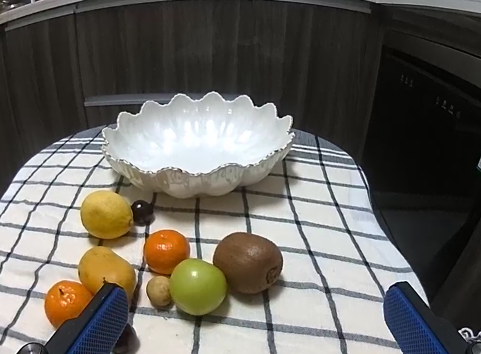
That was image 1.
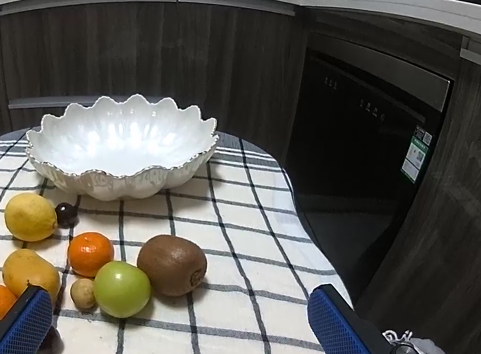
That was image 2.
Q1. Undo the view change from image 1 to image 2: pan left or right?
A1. Left

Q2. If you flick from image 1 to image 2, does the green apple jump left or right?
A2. Left

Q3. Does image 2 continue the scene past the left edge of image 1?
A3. No

